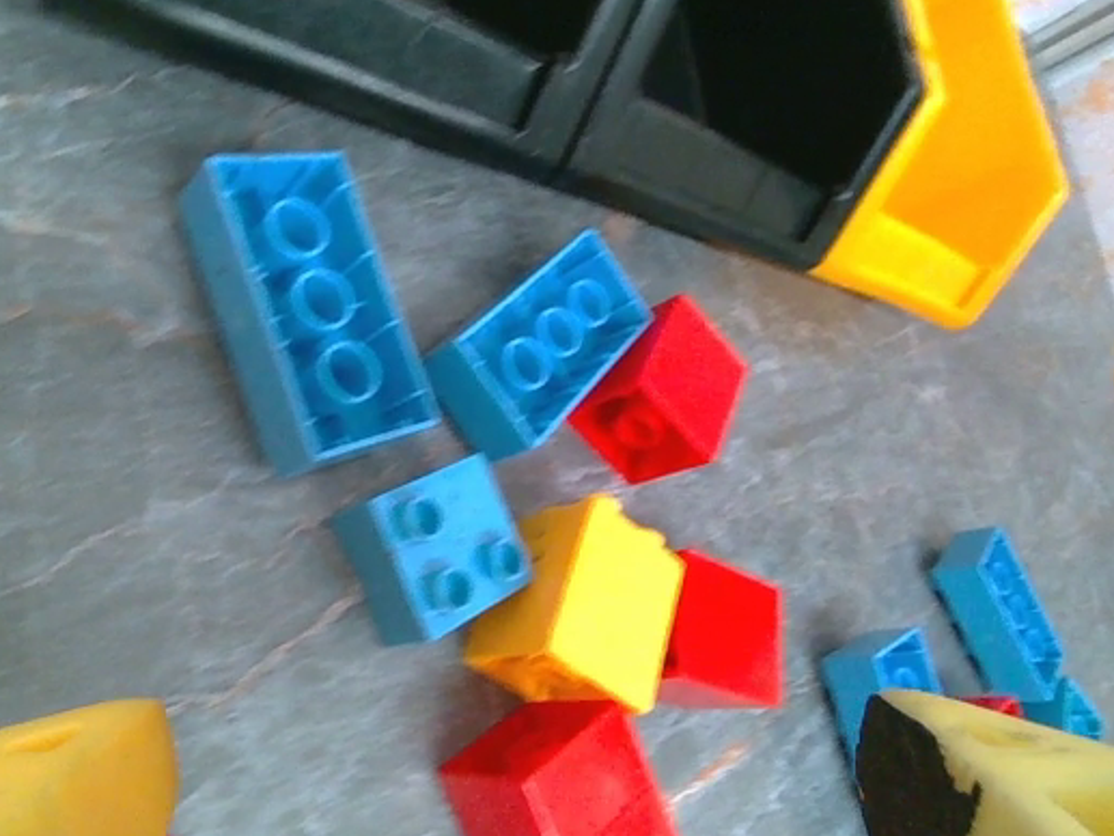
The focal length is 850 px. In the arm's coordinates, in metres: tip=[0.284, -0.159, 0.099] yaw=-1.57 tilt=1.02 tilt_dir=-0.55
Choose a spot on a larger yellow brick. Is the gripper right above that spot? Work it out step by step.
Larger yellow brick: pixel (580, 634)
Going straight down, the gripper lands at: (207, 745)
Gap right in the picture ≈ 0.066 m
Gap up in the picture ≈ 0.022 m
Picture right, in the arm's axes = (cos(yaw), sin(yaw)) = (cos(-1.57), sin(-1.57)) = (0.001, -1.000)
Picture up, in the arm's axes = (-sin(yaw), cos(yaw)) = (1.000, 0.001)
Move = gap right × picture right + gap up × picture up = 0.066 × (0.001, -1.000) + 0.022 × (1.000, 0.001) = (0.022, -0.066) m
Goal = tip + move = (0.284, -0.159) + (0.022, -0.066) = (0.306, -0.225) m
Length of the move = √(0.022² + (-0.066)²) = 0.070 m
Lined up (within 0.02 m)? 0.070 ≥ 0.02, so no
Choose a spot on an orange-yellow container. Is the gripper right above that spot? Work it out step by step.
Orange-yellow container: pixel (972, 186)
Going straight down, the gripper lands at: (207, 745)
Gap right in the picture ≈ 0.288 m
Gap up in the picture ≈ 0.226 m
Picture right, in the arm's axes = (cos(yaw), sin(yaw)) = (cos(-1.57), sin(-1.57)) = (0.001, -1.000)
Picture up, in the arm's axes = (-sin(yaw), cos(yaw)) = (1.000, 0.001)
Move = gap right × picture right + gap up × picture up = 0.288 × (0.001, -1.000) + 0.226 × (1.000, 0.001) = (0.226, -0.288) m
Goal = tip + move = (0.284, -0.159) + (0.226, -0.288) = (0.510, -0.447) m
Length of the move = √(0.226² + (-0.288)²) = 0.366 m
Lined up (within 0.02 m)? 0.366 ≥ 0.02, so no
